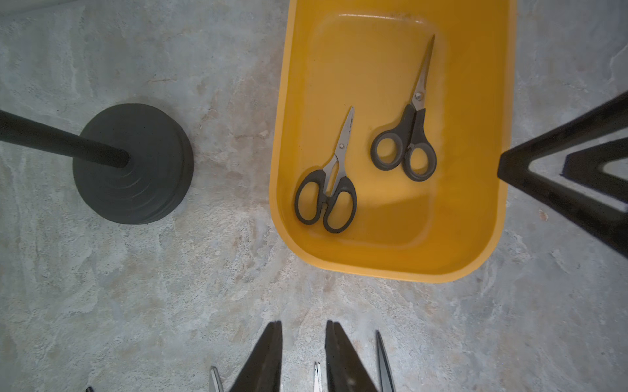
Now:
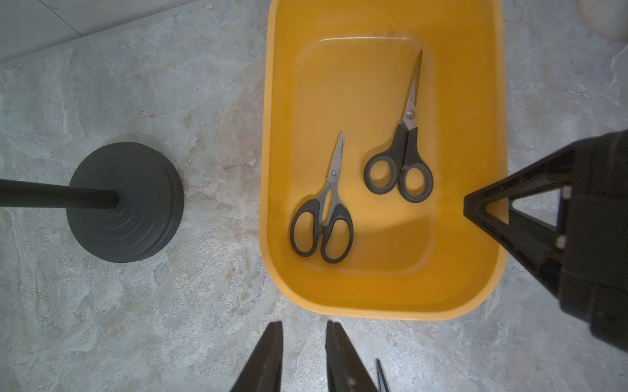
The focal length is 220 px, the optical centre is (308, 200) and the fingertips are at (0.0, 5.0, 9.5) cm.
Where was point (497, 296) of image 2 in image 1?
[493, 275]
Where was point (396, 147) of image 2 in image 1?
[404, 126]
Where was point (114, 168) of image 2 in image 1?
[124, 127]
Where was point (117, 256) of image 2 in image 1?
[123, 216]
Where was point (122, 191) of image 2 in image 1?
[131, 151]
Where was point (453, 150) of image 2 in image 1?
[460, 131]
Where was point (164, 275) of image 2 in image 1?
[170, 239]
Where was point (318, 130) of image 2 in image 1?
[330, 105]
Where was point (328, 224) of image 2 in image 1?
[332, 195]
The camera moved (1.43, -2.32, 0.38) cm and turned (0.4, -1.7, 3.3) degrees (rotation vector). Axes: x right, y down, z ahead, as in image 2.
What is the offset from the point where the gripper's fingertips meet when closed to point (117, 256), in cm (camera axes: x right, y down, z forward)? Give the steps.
In image 1: (123, 216)
Lens distortion: small, but non-square pixels can throw off triangulation
Depth ≈ 20.2 cm
Right of the camera ≈ -17.6 cm
Down from the camera ≈ 4.8 cm
Offset = (right, down, depth) - fingertips = (-17.6, 4.8, 20.2) - (0.0, 5.0, 9.5) = (-17.6, -0.2, 10.7) cm
Would the fingertips close on that exact spot? no
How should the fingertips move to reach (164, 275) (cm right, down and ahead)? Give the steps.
In image 1: (170, 239)
Lens distortion: small, but non-square pixels can throw off triangulation
Depth ≈ 21.3 cm
Right of the camera ≈ -13.9 cm
Down from the camera ≈ 6.8 cm
Offset = (right, down, depth) - fingertips = (-13.9, 6.8, 21.3) - (0.0, 5.0, 9.5) = (-13.9, 1.8, 11.8) cm
Would the fingertips close on that exact spot? no
